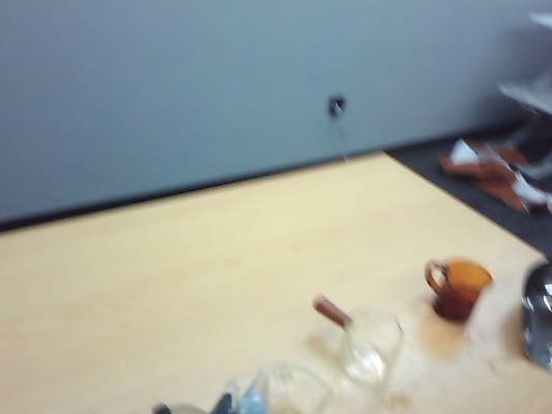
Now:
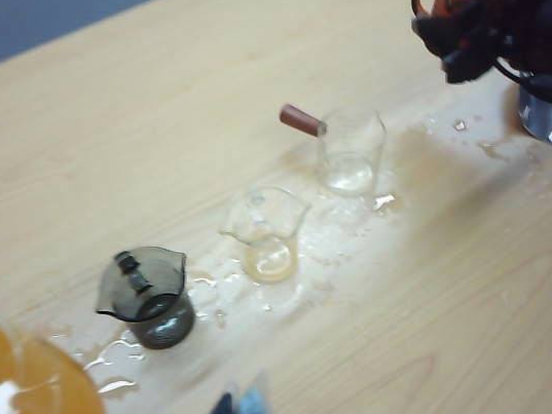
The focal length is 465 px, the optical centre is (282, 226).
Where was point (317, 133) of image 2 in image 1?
[343, 325]
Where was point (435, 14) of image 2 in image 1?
moved
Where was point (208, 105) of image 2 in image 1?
[253, 281]
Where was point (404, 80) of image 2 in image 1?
[420, 289]
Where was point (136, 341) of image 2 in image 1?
out of view
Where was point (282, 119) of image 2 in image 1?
[315, 307]
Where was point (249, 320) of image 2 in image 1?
out of view
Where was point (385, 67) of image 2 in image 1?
[405, 275]
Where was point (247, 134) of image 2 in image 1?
[282, 312]
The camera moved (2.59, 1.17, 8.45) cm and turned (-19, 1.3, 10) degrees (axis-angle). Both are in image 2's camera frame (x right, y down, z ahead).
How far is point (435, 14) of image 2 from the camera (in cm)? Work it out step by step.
Same point in image 1: it moved, so can't triangulate
Depth by eye: about 41.4 cm
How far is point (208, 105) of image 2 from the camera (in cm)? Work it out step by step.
Same point in image 1: (253, 281)
Lens distortion: small
Corrected for the turn = (253, 281) rotated by (19, -1.3, -10) degrees = (238, 131)
Disparity in x = 238 - 208 = 30 px
Pixels from centre = 238 - 282 = -44 px
Depth = (focal length * move right - pixels from centre * move ahead) / disparity = (465 * 2.59 - (-44) * 8.45) / 30 = (1204.35 - (-371.8)) / 30 = 1576.15 / 30 = 52.5 cm
